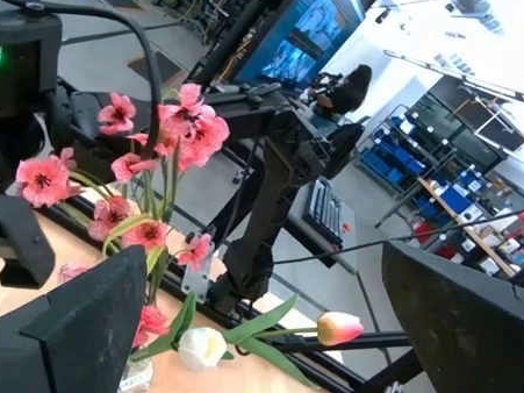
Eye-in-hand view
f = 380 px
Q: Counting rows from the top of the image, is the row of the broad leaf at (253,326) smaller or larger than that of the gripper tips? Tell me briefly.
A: The row number is larger for the broad leaf at (253,326).
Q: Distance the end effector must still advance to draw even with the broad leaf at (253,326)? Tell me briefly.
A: Estimated 216 millimetres.
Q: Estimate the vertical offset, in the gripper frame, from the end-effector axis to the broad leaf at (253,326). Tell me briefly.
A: Just 208 millimetres down.
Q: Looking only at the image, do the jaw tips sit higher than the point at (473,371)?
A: Yes.
